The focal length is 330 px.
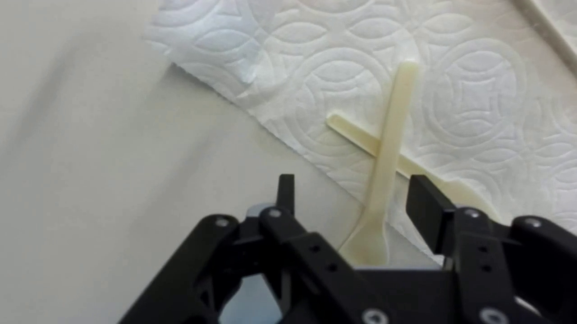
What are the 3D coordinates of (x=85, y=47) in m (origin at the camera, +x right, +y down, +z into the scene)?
(-0.093, -0.053, 0.150)

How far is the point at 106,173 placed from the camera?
17.5cm

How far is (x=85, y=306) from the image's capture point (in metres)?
0.208

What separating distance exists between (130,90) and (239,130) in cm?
5.6

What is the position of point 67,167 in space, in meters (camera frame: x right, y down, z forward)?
(-0.115, 0.002, 0.171)

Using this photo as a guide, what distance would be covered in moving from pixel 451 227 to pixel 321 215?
3.45 inches

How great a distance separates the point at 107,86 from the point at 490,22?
7.42 inches

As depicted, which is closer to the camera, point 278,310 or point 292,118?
point 292,118

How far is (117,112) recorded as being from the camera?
0.163 metres

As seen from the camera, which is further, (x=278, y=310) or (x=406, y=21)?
(x=278, y=310)

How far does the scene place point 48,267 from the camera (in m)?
0.194

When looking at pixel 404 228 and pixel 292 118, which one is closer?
pixel 292 118

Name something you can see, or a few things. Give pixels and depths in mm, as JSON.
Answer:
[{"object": "white paper towel", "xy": [487, 103], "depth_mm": 180}, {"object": "spoon", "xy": [390, 148], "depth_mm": 184}]

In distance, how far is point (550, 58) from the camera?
0.174 m

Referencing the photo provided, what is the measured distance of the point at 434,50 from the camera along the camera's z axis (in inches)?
6.54

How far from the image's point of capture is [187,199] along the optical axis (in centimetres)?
18.6

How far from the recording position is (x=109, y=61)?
0.154 metres

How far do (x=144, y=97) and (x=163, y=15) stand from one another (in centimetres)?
4.0
